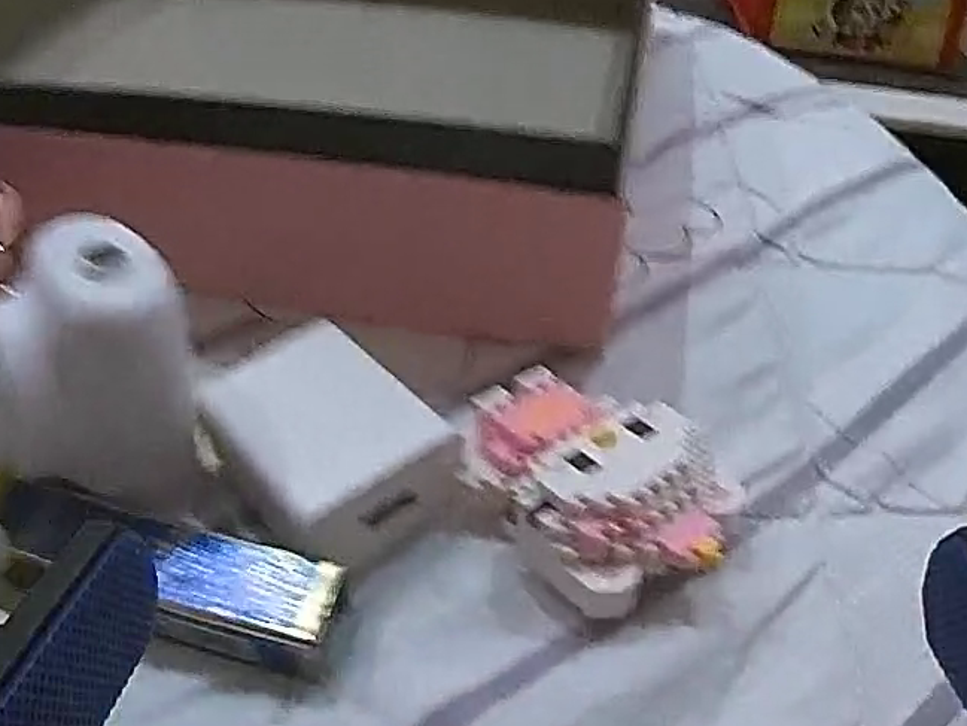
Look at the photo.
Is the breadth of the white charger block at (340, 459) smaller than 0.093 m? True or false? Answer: true
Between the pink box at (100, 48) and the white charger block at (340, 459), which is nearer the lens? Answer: the white charger block
